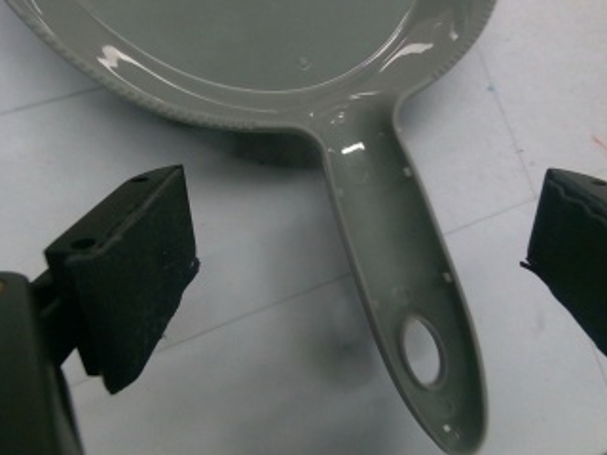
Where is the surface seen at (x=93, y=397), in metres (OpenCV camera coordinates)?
(-0.066, 0.054, 0.134)

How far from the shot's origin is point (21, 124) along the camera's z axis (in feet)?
0.459

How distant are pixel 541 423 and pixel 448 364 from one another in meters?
0.069

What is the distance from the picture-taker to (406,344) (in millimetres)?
149

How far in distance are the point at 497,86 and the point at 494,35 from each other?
2.3 cm

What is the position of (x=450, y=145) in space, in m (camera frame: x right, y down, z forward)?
(0.059, -0.033, 0.159)

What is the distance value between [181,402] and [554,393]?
0.140 m

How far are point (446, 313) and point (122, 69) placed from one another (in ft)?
0.432

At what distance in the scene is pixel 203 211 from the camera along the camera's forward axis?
145 mm

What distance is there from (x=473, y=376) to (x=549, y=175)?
63mm

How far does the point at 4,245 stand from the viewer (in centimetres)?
13.5

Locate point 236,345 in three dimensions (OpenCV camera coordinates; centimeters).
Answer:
(-2.3, 4.0, 14.2)

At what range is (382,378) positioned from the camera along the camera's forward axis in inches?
5.77

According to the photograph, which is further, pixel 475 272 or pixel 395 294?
pixel 475 272

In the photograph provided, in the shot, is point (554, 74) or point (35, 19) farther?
point (554, 74)

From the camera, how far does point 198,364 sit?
14.0 cm

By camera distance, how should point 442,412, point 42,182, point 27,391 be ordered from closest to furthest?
1. point 27,391
2. point 442,412
3. point 42,182

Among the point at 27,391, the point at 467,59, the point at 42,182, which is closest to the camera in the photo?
the point at 27,391

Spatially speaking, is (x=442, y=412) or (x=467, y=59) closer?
(x=442, y=412)

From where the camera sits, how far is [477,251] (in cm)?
15.6

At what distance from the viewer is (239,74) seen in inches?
5.98

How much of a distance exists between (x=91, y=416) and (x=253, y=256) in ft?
0.230

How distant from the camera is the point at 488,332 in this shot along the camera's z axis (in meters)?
0.153
